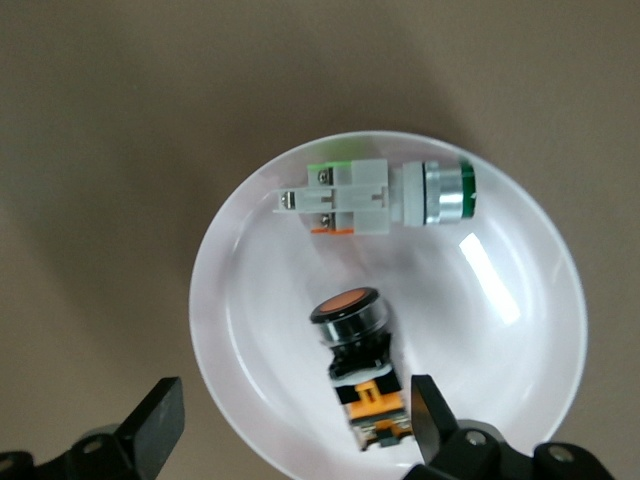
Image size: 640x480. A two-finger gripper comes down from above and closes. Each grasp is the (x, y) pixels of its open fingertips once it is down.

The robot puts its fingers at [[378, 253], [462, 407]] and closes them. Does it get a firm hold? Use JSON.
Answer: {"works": false, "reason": "slips"}

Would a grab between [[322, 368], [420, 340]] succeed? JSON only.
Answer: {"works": true}

